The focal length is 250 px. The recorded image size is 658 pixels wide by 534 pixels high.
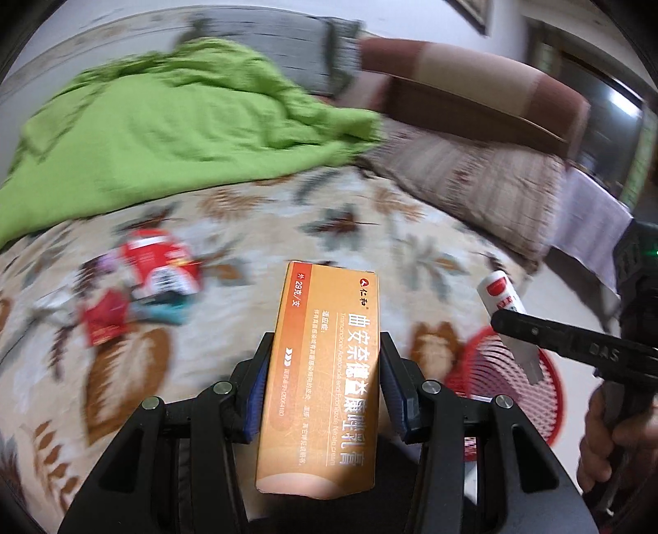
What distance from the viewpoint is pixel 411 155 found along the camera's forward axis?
0.649 m

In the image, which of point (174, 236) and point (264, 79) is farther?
point (264, 79)

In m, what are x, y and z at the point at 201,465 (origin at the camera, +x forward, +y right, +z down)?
(0.043, -0.031, 0.047)

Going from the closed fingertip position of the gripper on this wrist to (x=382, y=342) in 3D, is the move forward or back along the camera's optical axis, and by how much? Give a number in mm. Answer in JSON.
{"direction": "back", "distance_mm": 23}

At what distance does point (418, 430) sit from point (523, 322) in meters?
0.126

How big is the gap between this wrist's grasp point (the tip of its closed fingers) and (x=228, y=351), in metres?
0.153

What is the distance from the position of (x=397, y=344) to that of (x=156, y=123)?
69.8 cm

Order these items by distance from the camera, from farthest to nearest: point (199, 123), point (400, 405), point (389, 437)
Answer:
1. point (199, 123)
2. point (389, 437)
3. point (400, 405)

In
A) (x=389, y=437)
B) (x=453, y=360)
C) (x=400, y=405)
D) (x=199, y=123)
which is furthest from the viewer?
(x=199, y=123)

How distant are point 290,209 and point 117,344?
38.1 cm

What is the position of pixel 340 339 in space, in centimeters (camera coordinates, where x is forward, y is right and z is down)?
(10.4, 0.5, 2.7)

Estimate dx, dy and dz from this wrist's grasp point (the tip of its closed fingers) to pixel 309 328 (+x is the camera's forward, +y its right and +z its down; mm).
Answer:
(-27, -7, -12)

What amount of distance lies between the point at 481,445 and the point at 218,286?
0.317 meters

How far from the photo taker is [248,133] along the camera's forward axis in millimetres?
594

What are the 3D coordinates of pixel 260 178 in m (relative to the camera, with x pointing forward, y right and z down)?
(0.557, -0.160, -0.228)

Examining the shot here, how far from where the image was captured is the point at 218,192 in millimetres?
493

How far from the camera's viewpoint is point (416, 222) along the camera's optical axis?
0.512m

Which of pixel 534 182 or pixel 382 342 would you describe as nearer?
pixel 382 342

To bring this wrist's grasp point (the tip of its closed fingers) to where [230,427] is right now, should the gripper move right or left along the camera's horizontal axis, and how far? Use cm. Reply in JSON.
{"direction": "left", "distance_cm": 3.0}

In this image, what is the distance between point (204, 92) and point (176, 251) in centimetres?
57.0

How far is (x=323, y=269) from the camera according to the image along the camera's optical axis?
4.82 inches

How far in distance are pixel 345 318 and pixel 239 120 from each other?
68.4 centimetres

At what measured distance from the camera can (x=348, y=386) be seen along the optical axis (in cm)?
9.2

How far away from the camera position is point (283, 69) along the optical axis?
0.665 m

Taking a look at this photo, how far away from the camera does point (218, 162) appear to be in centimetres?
51.4

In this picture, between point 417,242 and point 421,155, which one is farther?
point 421,155

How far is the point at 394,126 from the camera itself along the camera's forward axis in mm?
766
